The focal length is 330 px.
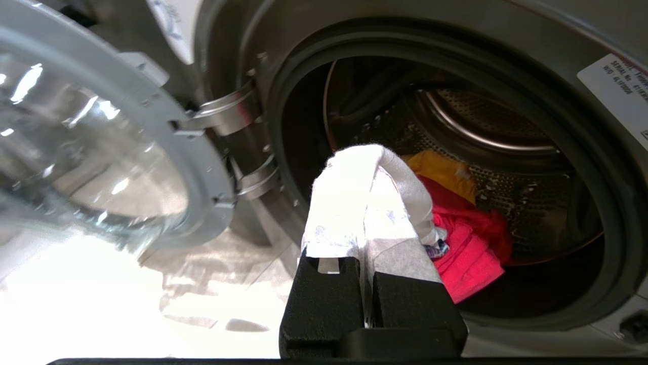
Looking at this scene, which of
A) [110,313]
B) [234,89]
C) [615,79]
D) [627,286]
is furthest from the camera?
[110,313]

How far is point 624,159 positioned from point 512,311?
0.269 metres

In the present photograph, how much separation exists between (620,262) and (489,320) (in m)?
0.207

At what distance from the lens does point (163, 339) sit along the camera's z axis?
0.913 metres

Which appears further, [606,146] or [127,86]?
[127,86]

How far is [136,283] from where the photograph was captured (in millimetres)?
1026

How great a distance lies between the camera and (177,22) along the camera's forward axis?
33.6 centimetres

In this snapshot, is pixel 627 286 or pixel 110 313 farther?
pixel 110 313

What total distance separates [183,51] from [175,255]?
852mm

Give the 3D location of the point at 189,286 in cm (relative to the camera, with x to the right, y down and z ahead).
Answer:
(-41.5, 31.3, 99.9)

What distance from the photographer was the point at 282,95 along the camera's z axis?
1.306 feet

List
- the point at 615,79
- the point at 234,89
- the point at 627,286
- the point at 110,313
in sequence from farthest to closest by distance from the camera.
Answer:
1. the point at 110,313
2. the point at 234,89
3. the point at 627,286
4. the point at 615,79

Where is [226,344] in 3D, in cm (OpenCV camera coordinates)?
(-26.8, 43.6, 88.6)

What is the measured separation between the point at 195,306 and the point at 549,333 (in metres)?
0.882

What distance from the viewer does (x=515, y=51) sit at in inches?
8.54

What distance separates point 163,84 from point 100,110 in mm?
93

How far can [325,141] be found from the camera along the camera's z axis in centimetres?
58.0

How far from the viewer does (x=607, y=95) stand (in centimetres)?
20.1

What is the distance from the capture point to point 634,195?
231mm

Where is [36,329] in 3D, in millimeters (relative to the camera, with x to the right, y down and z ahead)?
(-871, 438, 982)

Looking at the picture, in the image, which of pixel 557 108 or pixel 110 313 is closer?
pixel 557 108

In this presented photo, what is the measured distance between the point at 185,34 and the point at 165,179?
240mm

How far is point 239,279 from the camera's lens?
99.3 cm
